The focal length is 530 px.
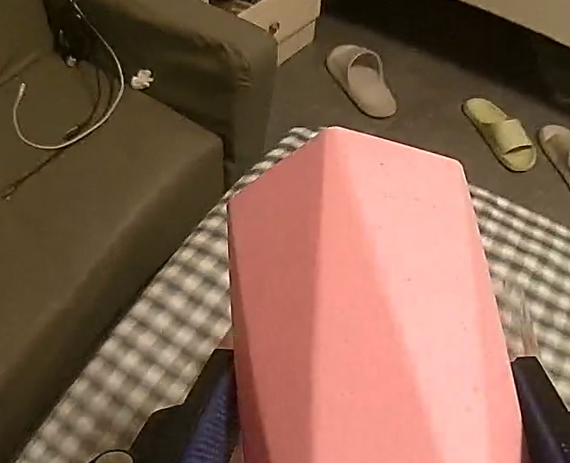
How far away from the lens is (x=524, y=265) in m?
0.400

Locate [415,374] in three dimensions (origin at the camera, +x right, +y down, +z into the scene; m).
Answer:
(0.022, 0.024, 0.086)

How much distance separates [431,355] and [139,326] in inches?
12.43

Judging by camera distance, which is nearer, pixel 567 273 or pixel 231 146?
pixel 567 273

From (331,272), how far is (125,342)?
0.307 meters

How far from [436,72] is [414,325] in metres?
1.430

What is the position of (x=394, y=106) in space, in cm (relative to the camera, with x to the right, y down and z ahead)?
(26.5, -30.9, 126.7)

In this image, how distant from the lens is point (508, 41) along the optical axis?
1.497 metres

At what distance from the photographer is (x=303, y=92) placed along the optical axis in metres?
1.328

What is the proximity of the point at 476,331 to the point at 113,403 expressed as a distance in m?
0.305

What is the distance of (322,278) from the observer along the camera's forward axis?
0.092 metres

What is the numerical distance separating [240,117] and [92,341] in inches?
15.45

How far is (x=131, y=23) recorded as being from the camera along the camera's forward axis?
802 millimetres

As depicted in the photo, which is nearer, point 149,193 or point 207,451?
point 207,451

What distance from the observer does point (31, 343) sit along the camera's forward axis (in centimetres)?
60.2

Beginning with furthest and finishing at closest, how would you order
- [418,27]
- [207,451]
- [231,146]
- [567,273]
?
[418,27]
[231,146]
[567,273]
[207,451]

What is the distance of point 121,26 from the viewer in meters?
0.820

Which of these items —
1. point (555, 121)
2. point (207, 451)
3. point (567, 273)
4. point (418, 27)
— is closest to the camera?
point (207, 451)

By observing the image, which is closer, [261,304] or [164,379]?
[261,304]

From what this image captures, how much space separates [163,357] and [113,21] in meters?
0.676

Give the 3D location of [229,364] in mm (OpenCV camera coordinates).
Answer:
(-12, 28, 108)

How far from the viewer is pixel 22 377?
23.63 inches

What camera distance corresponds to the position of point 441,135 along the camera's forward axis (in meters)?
1.234
